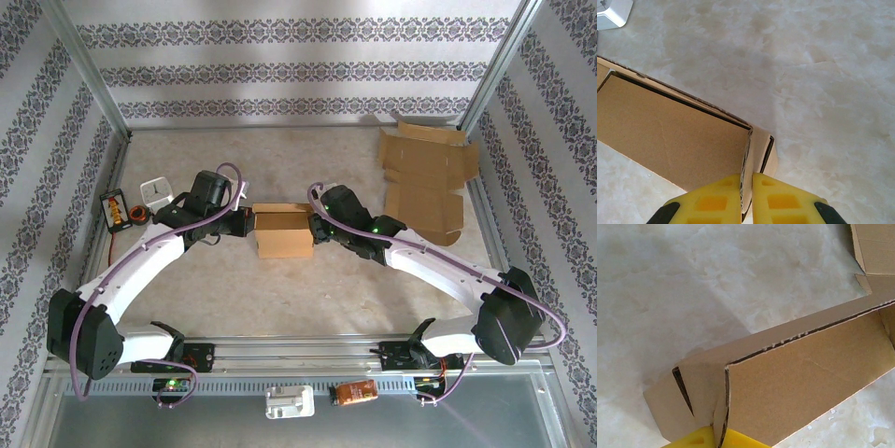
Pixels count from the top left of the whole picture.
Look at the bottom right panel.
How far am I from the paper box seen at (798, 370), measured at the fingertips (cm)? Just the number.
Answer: 6.0
